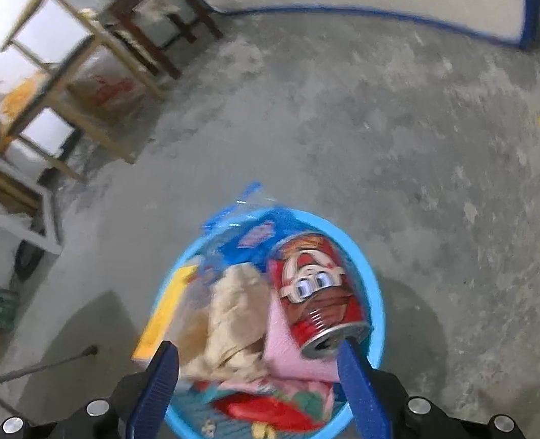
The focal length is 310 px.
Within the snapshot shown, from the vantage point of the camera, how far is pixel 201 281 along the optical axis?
0.30m

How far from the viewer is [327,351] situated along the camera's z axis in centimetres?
22.1

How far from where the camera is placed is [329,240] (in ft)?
0.86

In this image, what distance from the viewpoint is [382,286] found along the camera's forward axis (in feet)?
1.44

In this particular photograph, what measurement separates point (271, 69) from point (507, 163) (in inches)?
27.24

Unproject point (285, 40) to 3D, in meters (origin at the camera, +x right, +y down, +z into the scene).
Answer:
(0.058, -0.610, 0.938)

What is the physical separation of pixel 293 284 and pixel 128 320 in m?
0.57

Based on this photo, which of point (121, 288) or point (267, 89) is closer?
point (121, 288)

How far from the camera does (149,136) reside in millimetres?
1016

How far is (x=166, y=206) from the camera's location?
769 mm

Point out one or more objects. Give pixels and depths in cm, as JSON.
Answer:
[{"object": "red can", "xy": [317, 297], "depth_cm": 21.5}, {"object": "yellow box", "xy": [162, 320], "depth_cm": 27.9}, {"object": "blue wrapper", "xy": [254, 236], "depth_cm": 29.6}, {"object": "blue basket", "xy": [375, 299], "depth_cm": 22.4}]

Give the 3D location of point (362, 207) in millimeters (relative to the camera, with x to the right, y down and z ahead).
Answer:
(157, -23, 520)

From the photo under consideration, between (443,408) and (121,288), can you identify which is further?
(121,288)

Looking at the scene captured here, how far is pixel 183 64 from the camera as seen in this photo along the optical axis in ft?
4.05

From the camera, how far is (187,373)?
24.7 cm

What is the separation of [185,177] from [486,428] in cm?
80.2

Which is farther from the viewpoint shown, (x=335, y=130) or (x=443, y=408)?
(x=335, y=130)

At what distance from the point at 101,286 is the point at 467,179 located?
2.903 feet
